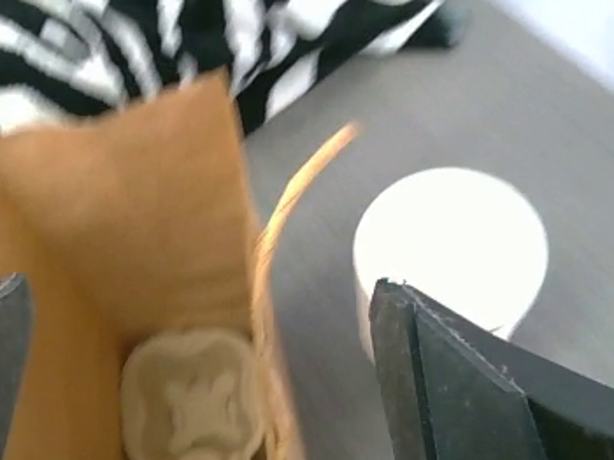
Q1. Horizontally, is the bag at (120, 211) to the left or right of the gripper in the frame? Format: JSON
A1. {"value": "left"}

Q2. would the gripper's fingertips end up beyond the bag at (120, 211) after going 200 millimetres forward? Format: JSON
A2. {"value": true}

